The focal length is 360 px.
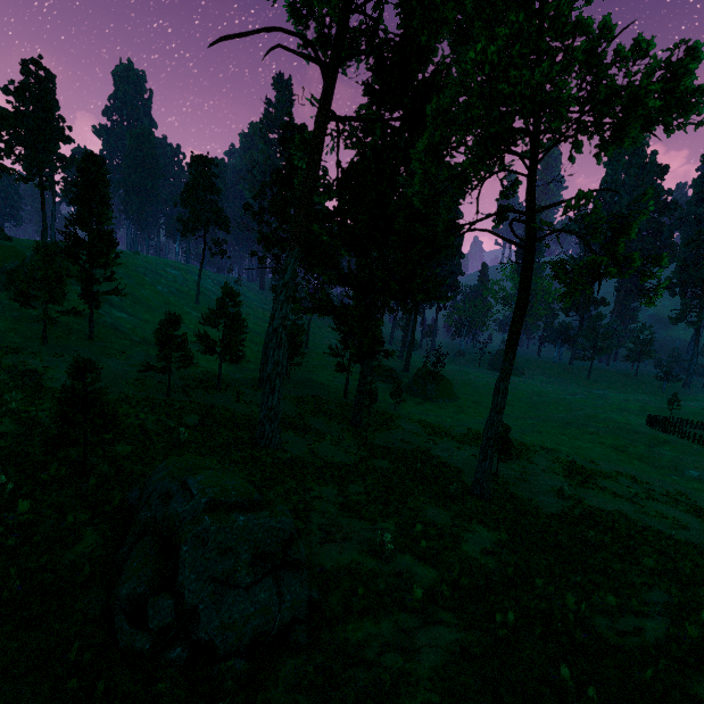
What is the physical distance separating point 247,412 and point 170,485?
18.5 m

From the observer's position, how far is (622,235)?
48.1 ft

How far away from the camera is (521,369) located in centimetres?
7858

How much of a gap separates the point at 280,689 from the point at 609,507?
24231mm

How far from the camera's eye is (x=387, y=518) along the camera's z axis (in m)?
13.5

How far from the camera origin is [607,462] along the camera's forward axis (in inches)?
1290

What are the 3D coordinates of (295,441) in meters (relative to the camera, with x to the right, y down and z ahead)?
(-3.39, 5.35, 21.57)

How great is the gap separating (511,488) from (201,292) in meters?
66.6

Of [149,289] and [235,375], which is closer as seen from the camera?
[235,375]

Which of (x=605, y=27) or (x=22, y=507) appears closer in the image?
(x=22, y=507)

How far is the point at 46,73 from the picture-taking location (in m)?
47.1

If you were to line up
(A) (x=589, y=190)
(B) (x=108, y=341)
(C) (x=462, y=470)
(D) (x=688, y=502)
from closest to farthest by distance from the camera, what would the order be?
(A) (x=589, y=190) < (C) (x=462, y=470) < (D) (x=688, y=502) < (B) (x=108, y=341)

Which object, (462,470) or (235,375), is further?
(235,375)

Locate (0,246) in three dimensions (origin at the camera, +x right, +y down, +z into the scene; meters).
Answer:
(-36.73, -11.04, 37.83)

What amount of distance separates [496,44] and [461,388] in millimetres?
49822

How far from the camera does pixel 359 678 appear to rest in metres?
6.20

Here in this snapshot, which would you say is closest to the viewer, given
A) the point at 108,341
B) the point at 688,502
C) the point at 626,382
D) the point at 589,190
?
the point at 589,190

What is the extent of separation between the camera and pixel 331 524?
40.7 feet

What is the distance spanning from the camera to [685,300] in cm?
7331

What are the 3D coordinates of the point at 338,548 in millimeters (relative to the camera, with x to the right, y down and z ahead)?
(-417, 5970, 10988)

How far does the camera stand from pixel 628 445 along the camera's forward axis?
1468 inches

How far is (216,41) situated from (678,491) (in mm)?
42174

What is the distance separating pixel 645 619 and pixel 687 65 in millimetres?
17256
